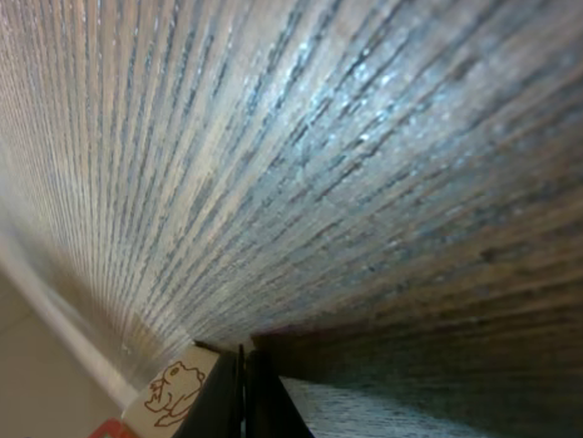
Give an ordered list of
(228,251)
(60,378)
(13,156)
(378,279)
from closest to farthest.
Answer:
(378,279), (228,251), (13,156), (60,378)

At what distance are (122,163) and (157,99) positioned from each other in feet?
0.09

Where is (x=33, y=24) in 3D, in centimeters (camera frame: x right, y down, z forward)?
(-4.7, -3.6, 6.9)

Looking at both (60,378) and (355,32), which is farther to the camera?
(60,378)

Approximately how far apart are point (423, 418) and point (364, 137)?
0.05 m

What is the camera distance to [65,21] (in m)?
0.06

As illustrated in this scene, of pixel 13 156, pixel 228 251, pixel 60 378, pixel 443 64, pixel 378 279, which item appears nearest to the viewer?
pixel 443 64

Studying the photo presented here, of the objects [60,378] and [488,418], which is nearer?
[488,418]

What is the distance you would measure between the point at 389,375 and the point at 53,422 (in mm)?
908

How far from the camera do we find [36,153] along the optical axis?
11.5cm

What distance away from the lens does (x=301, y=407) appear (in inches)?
3.91

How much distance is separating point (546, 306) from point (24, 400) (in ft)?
3.13

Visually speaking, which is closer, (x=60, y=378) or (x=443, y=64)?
(x=443, y=64)

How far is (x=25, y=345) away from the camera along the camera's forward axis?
784 millimetres

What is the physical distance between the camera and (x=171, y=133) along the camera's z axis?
0.06 metres

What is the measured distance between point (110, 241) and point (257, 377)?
68 millimetres

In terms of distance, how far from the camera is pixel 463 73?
3.3 centimetres

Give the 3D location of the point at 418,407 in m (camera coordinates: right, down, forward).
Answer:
(0.020, 0.030, 0.066)

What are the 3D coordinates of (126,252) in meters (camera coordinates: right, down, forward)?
(-0.049, 0.010, 0.116)

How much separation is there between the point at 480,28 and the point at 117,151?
6.8cm

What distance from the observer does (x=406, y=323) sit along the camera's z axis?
0.182 ft

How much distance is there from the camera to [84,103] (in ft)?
0.25

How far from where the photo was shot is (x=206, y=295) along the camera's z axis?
95 mm
